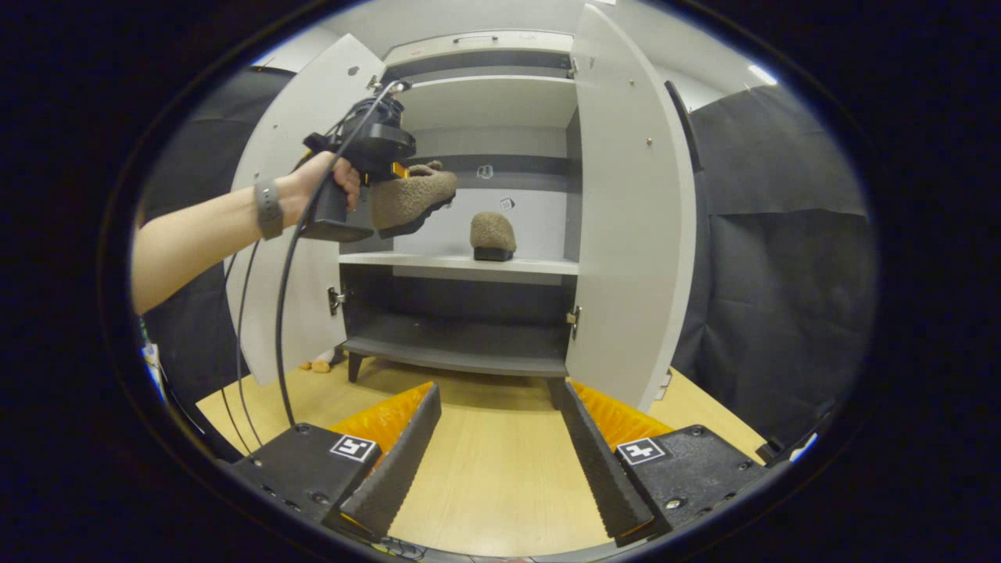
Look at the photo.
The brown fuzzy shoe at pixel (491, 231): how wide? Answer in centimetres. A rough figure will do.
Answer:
7
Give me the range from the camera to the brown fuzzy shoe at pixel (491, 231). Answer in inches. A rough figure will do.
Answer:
15
